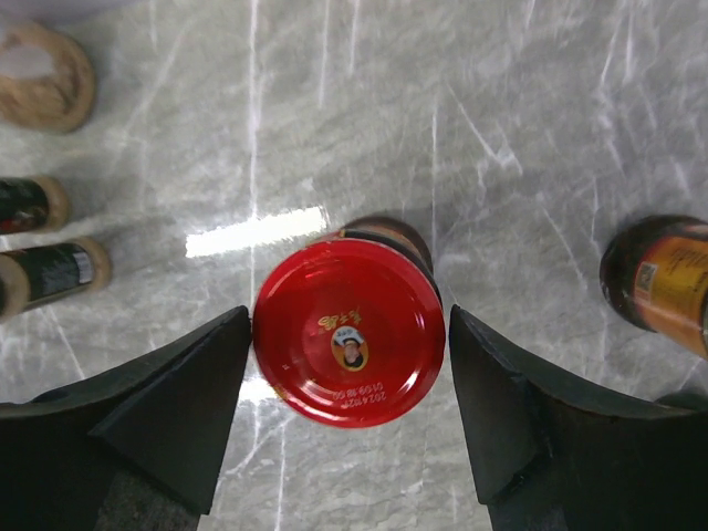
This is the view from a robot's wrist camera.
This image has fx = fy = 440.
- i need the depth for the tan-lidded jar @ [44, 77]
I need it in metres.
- Roughly 0.244 m.
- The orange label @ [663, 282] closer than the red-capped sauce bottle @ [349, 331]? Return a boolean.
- False
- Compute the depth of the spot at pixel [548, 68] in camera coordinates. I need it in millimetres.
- That's 245 mm.
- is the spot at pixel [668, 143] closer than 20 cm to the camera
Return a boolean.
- False
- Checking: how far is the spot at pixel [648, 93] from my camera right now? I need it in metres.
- It's 0.241 m away.
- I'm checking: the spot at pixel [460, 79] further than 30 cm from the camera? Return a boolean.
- False
